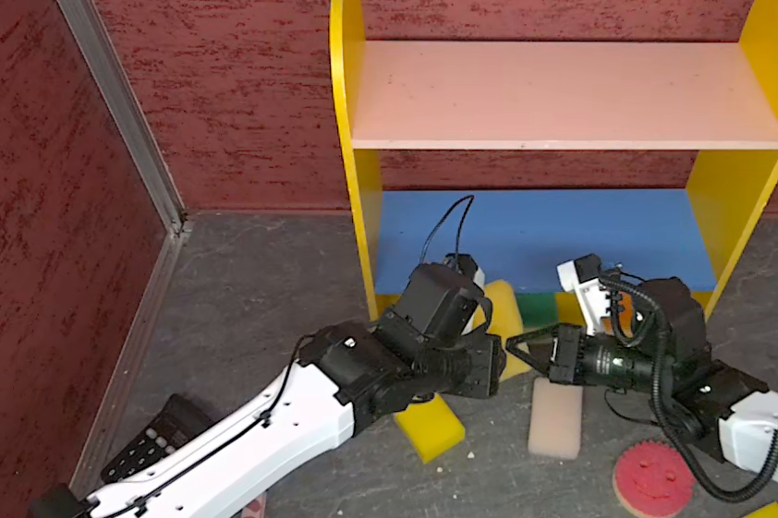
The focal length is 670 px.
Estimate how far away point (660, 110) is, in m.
0.79
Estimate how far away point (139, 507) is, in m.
0.43
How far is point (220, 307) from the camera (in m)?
1.11
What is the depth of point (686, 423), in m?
0.62
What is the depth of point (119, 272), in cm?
109.9
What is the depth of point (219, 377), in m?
1.02
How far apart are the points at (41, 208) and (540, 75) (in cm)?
67.7
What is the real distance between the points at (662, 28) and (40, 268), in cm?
92.7
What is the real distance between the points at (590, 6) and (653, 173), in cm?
35.5
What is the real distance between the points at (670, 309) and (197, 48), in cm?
80.7
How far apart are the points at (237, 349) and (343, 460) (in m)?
0.27
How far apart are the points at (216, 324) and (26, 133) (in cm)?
37.9
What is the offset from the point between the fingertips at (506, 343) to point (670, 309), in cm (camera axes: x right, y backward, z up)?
14.5, 16.0, 4.8
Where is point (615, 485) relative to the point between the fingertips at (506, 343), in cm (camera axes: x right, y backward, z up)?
15.4, -10.8, -20.1
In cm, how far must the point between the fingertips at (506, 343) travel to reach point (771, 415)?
30.6
